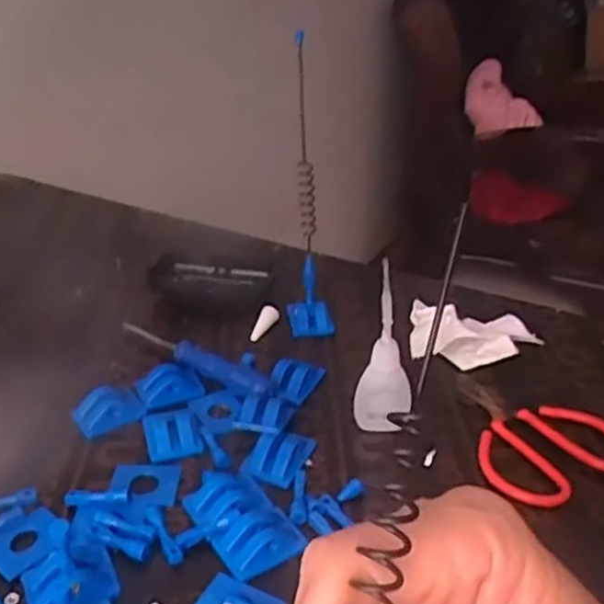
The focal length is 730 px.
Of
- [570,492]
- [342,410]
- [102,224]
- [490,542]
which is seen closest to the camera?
[490,542]

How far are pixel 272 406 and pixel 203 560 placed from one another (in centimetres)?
11.9

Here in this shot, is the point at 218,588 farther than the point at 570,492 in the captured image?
No

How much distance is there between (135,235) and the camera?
0.75 metres

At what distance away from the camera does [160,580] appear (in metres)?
0.38

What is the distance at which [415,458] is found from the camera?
0.46m

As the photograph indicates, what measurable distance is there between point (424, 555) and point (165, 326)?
0.45 metres

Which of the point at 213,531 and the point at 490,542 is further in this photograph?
the point at 213,531

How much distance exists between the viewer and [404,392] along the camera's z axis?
46.9cm

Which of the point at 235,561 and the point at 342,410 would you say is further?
the point at 342,410

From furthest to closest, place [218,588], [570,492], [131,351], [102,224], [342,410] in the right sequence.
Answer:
[102,224] > [131,351] > [342,410] > [570,492] > [218,588]

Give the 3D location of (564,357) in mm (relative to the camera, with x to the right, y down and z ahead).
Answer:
(198, 41, 551)

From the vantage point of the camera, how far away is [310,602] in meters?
0.17

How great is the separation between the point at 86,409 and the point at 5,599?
14.5cm

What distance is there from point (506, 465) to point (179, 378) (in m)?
0.23

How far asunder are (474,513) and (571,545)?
25.5 centimetres

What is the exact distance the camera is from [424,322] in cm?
57.1

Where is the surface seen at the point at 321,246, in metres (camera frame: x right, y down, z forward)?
(0.059, -0.169, 2.221)

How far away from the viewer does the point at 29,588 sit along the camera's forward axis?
37.3 centimetres

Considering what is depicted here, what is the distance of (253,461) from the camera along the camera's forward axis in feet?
1.49

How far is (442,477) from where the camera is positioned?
1.452 feet

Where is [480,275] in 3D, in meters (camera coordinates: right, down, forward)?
(0.468, -0.070, 1.918)

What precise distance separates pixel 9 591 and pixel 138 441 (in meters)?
0.12
